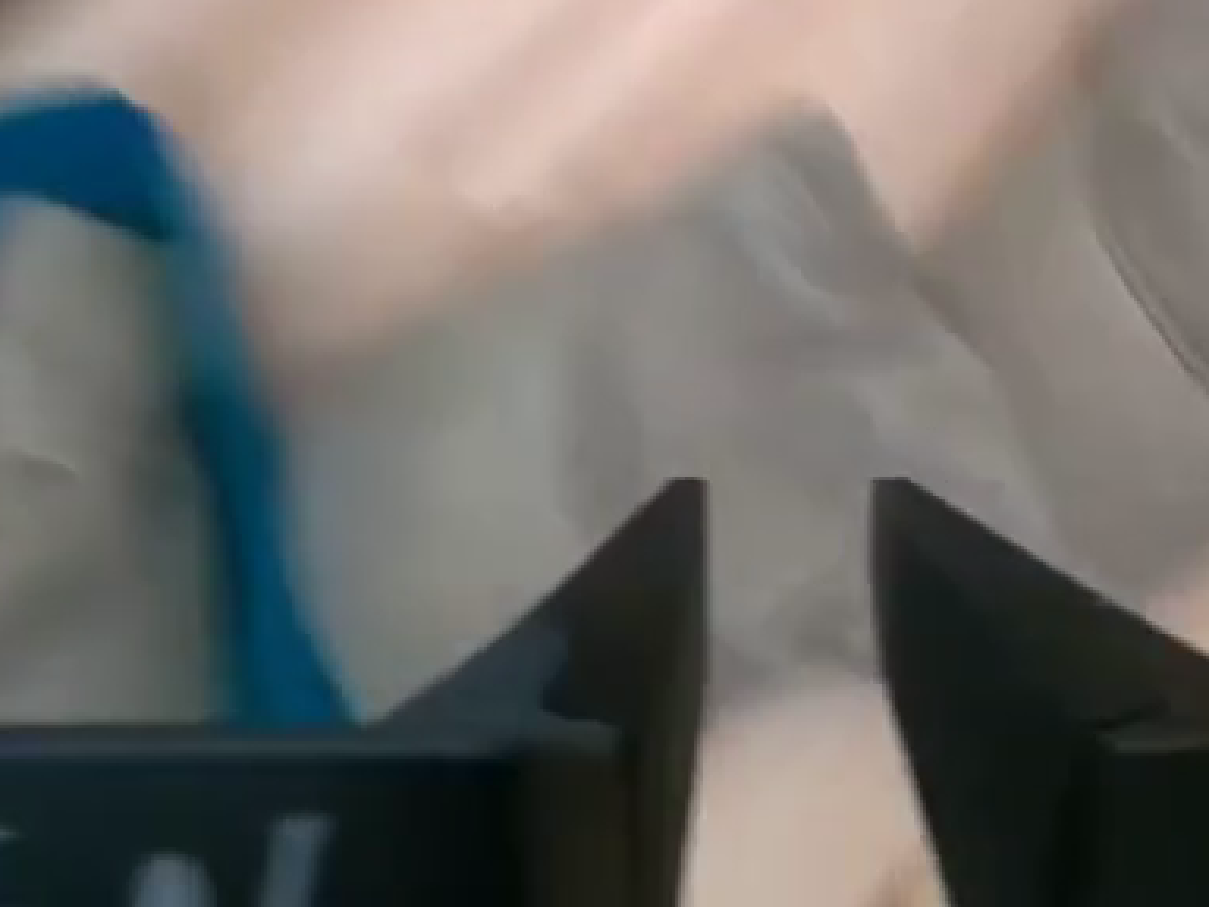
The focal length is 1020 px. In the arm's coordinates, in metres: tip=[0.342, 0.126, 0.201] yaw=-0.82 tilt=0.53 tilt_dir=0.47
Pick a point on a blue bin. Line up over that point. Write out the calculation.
Blue bin: at (76, 152)
Going straight down, the gripper lands at: (627, 526)
Gap right in the image ≈ -0.143 m
Gap up in the image ≈ 0.093 m
Image right, in the arm's axes = (cos(yaw), sin(yaw)) = (cos(-0.82), sin(-0.82)) = (0.682, -0.731)
Image up, in the arm's axes = (-sin(yaw), cos(yaw)) = (0.731, 0.682)
Move = gap right × image right + gap up × image up = -0.143 × (0.682, -0.731) + 0.093 × (0.731, 0.682) = (-0.030, 0.168) m
Goal = tip + move = (0.342, 0.126) + (-0.030, 0.168) = (0.312, 0.294) m
Length of the move = √((-0.030)² + 0.168²) = 0.171 m
Lined up before moving (within 0.02 m)? 0.171 ≥ 0.02, so no
